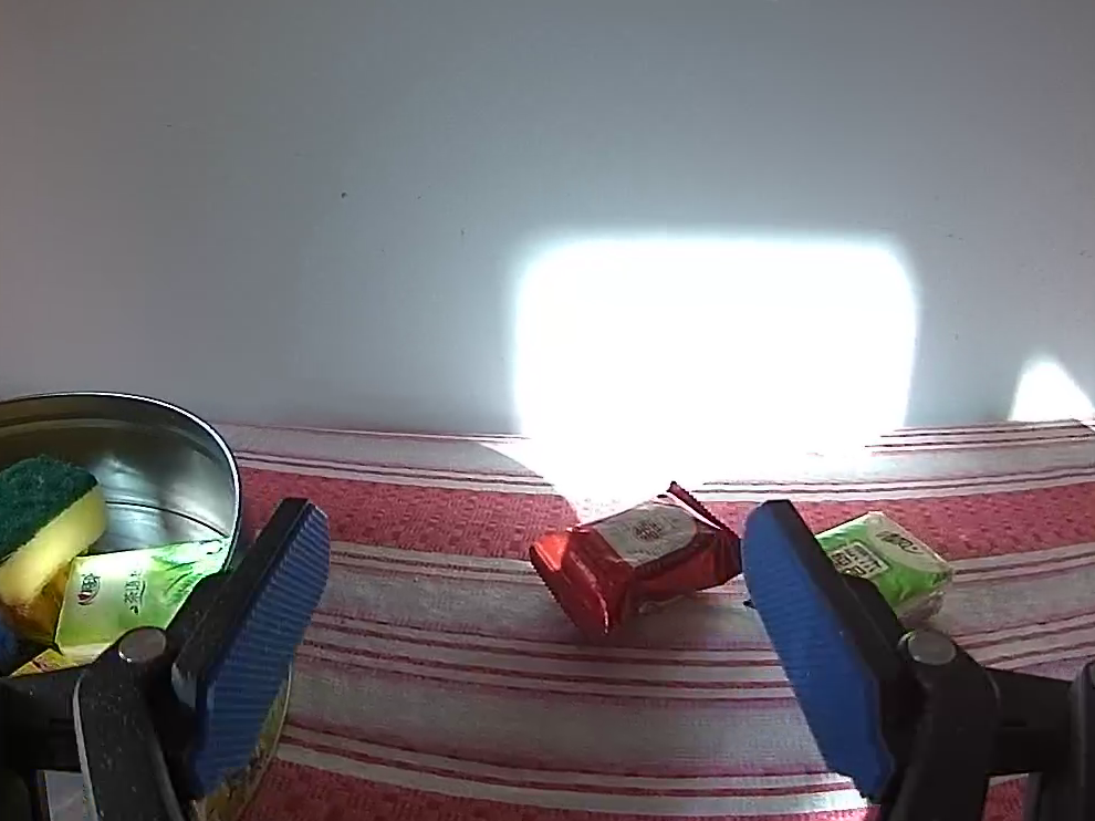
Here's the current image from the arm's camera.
**Question:** In this wrist-camera shot, is the red packet at (636, 561) to the right or the left of the small green tissue pack?
**Answer:** Left

**Question:** From the small green tissue pack at (890, 561), in which camera directions and by how much does the green packet at (133, 588) lie? Left/right, up/down, forward/back please.
**Answer:** 27.3 cm left, 0.4 cm down, 2.2 cm back

